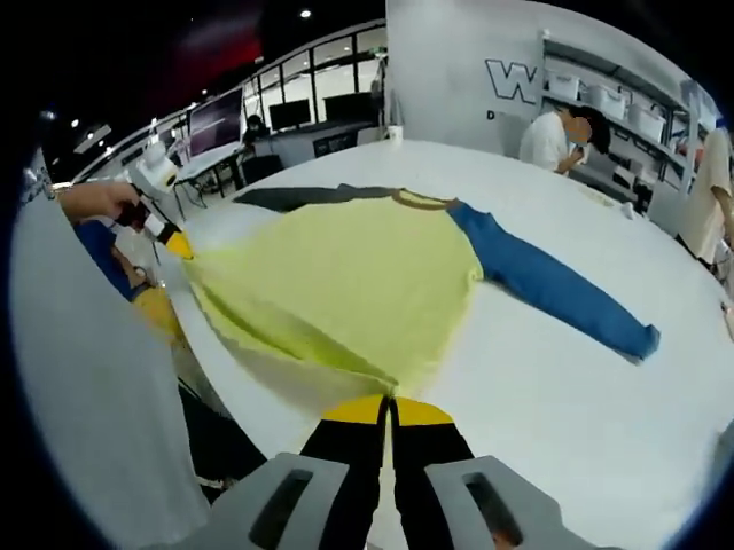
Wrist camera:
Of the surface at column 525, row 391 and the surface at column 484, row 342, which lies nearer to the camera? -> The surface at column 525, row 391.
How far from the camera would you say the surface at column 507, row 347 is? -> About 16.5 cm.
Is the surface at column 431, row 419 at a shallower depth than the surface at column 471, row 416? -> Yes.
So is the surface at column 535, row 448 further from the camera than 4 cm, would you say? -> Yes.
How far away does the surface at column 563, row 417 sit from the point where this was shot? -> About 11.3 cm.
